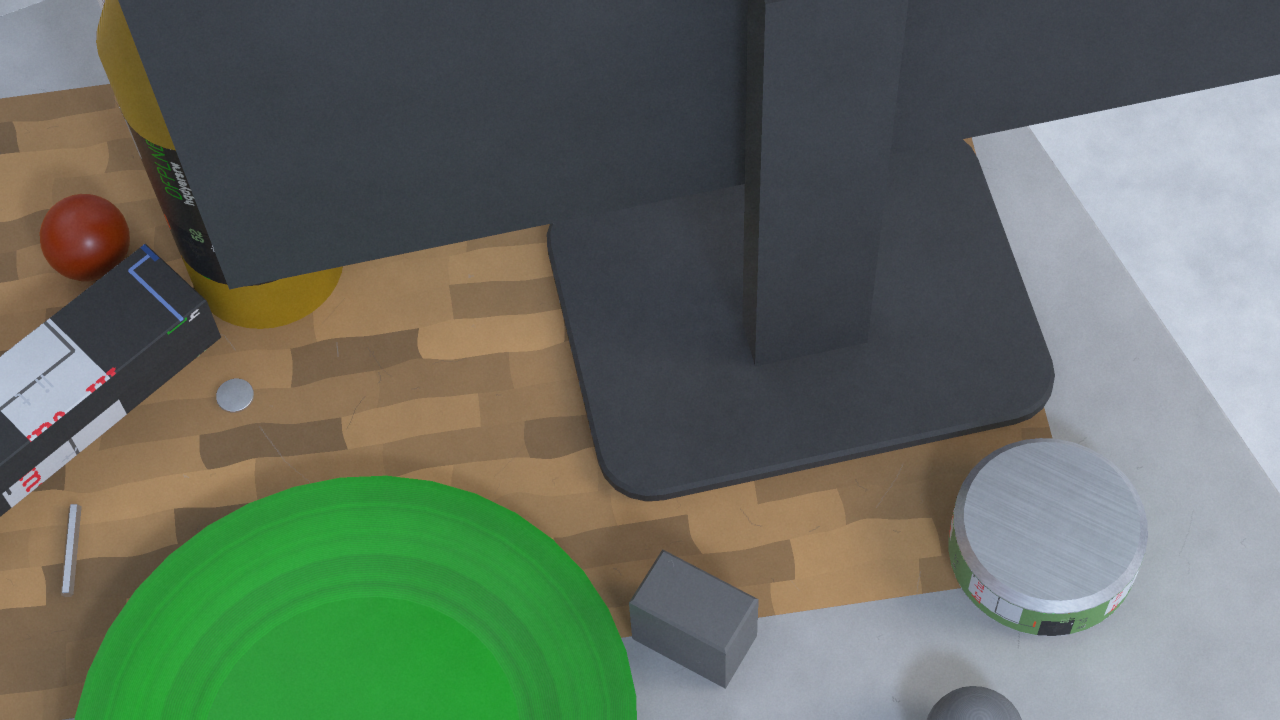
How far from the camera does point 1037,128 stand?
196.1cm

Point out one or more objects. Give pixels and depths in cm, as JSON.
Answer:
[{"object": "can", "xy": [1047, 537], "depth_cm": 93.8}, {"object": "coin", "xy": [235, 395], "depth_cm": 102.4}]

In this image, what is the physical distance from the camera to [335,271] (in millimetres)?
1048

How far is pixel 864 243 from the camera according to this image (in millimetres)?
939

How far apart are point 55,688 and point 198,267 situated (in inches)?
8.03

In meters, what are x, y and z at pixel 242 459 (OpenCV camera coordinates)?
(-0.187, 0.047, 1.010)

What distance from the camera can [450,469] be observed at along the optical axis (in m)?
1.00

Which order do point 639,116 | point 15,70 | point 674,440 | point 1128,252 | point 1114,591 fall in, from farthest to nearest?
1. point 1128,252
2. point 15,70
3. point 674,440
4. point 1114,591
5. point 639,116

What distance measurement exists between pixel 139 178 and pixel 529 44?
0.35 meters

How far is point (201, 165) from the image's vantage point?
0.83 metres

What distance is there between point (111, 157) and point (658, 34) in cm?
39.1

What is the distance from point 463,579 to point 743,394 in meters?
0.16

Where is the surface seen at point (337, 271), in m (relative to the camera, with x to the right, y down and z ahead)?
(-0.148, -0.043, 1.051)

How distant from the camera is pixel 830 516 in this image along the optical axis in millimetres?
985

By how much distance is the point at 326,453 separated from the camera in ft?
3.31

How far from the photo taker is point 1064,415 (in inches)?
39.66

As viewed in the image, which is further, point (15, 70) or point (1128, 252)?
point (1128, 252)

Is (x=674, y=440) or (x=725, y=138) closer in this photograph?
(x=725, y=138)
